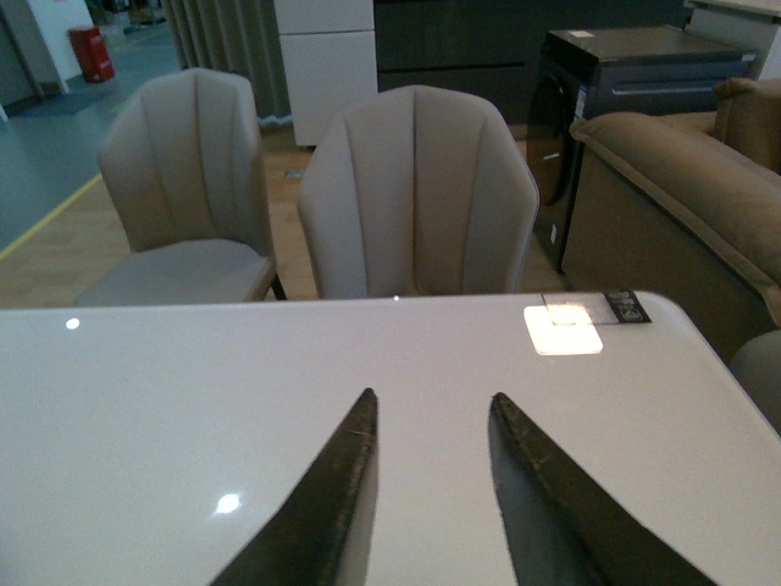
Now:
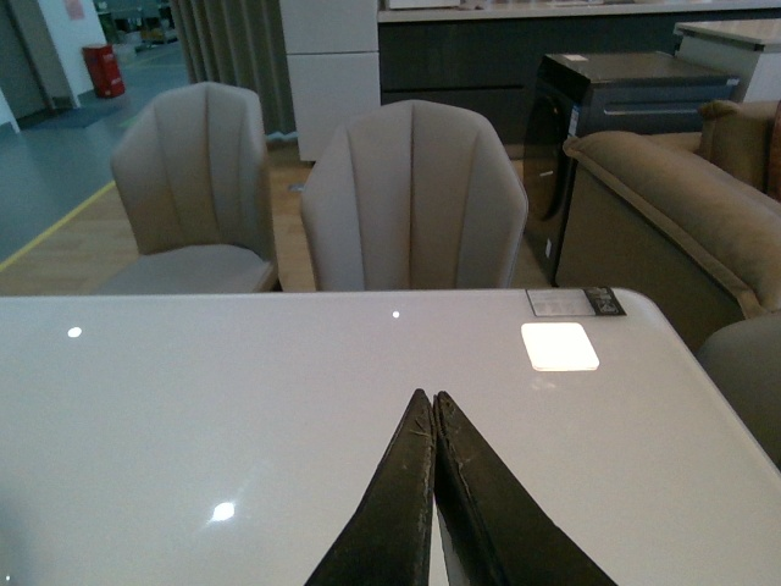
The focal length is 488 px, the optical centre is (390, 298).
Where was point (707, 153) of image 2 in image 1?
[722, 134]
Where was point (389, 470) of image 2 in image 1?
on the gripper
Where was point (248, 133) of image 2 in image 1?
[240, 122]
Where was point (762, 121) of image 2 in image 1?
[778, 100]
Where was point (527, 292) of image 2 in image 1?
[543, 297]
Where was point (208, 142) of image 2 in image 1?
[198, 132]
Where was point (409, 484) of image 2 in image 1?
on the gripper
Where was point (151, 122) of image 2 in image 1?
[138, 112]
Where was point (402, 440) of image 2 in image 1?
on the gripper
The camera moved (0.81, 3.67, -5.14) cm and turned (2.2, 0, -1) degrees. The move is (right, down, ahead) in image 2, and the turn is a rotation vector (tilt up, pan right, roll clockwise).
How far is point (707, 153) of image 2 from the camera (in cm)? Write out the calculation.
Same point in image 1: (722, 134)
Lens distortion: small
Corrected for the turn = (722, 134) rotated by (-2.2, 0, 1) degrees = (721, 160)
Disparity in x = 721 − 707 = 14 px
Pixels from centre = 721 − 390 = 331 px
Depth = (focal length × move right − pixels from centre × move ahead) / disparity = (488 × 0.81 − 331 × (-5.14)) / 14 = (395.28 − (-1701.34)) / 14 = 2096.62 / 14 = 149.8 cm
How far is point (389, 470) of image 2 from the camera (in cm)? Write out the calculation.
Same point in image 1: it moves with the camera, so can't triangulate
Depth ≈ 7.5 cm
